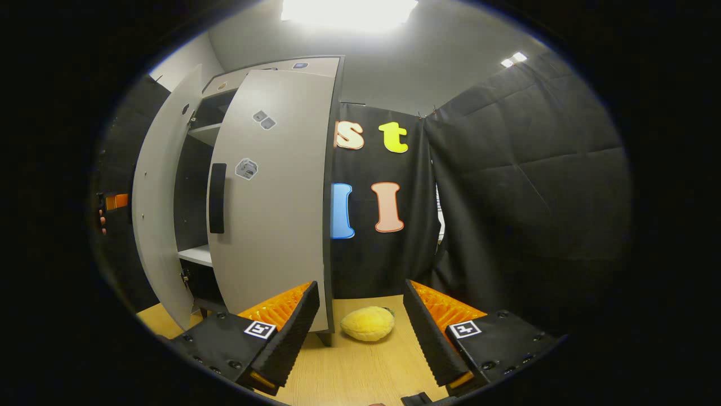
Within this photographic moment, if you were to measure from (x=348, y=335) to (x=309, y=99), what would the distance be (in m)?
0.841

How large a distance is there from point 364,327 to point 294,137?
64.3cm

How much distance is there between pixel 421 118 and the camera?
109.0cm

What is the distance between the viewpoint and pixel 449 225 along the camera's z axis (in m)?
0.886

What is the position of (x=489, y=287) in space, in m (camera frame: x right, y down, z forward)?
(0.574, 0.406, 0.565)

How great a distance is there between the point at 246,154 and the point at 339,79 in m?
0.354

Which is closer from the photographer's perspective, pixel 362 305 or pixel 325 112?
pixel 325 112

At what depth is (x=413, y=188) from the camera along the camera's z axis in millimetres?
1017

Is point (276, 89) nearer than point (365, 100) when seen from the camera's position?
Yes

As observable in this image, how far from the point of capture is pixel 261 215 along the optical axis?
1.026ft

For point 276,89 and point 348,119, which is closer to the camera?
point 276,89

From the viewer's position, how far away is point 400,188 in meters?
0.983

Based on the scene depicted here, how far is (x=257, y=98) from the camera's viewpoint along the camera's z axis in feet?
0.979

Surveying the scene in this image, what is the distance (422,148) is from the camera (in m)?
1.045

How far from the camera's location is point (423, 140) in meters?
1.054

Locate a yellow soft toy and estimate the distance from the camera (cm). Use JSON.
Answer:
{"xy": [368, 323], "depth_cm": 47.2}

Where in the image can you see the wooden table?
(349, 366)

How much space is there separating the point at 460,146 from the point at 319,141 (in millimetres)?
745

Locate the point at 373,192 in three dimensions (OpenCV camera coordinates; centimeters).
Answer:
(6.7, -8.7, 92.9)
